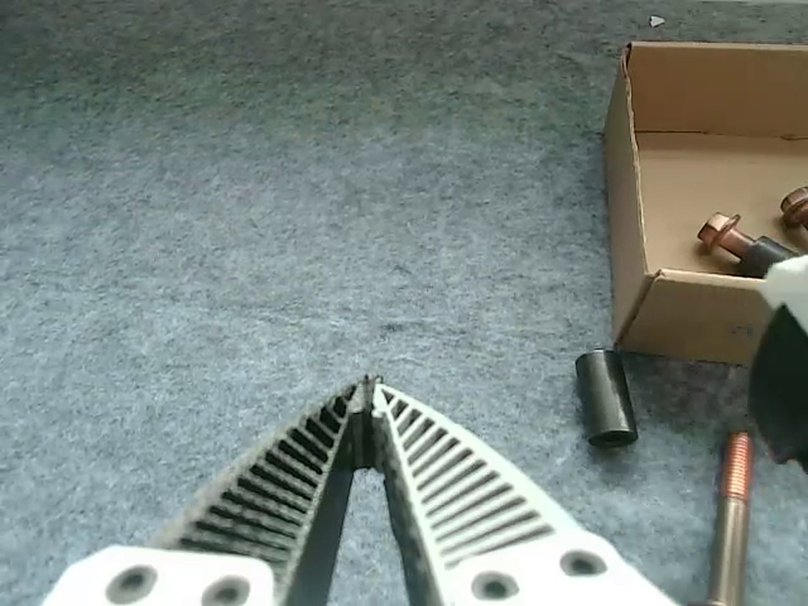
How far from the camera would you say the loose sleeve is?
a) 21.3 centimeters b) 42.9 centimeters
Answer: a
i need the depth for the box
a) 6.7 centimeters b) 23.4 centimeters c) 12.5 centimeters d) 3.6 centimeters
Answer: b
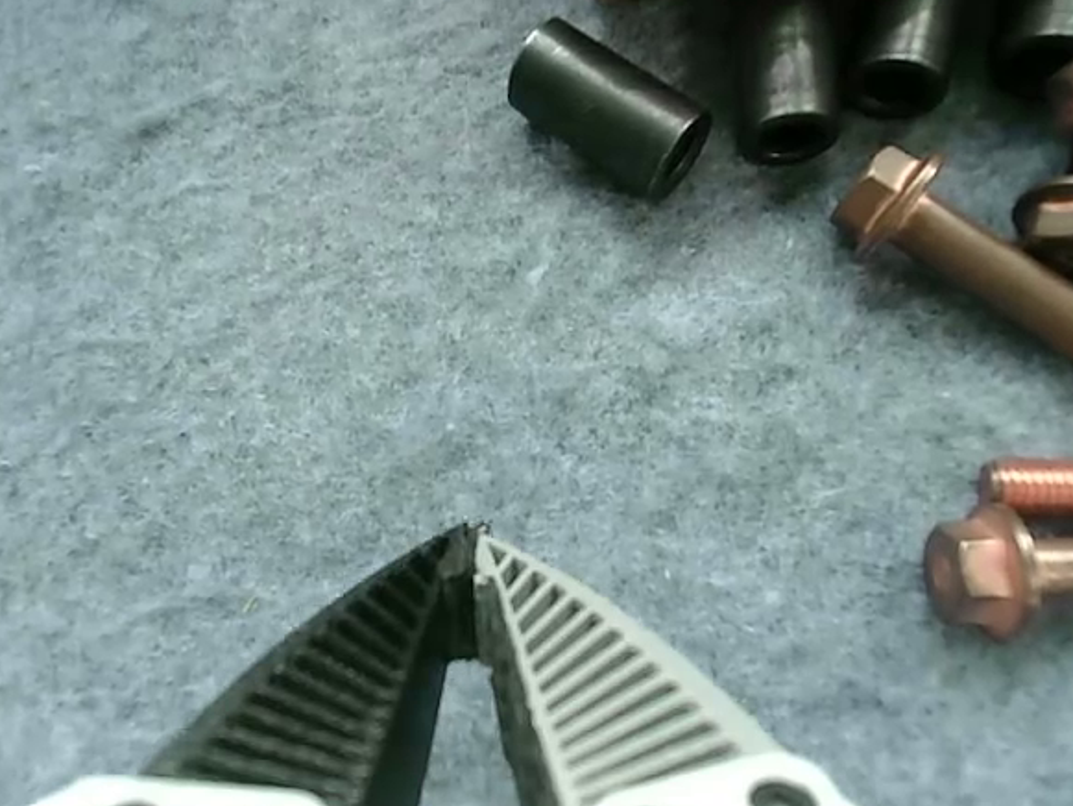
How far from the camera would you say the lone sleeve is?
a) 22.0 centimeters b) 14.5 centimeters
Answer: b
i need the depth for the bolt
a) 27.2 centimeters b) 13.6 centimeters
Answer: b
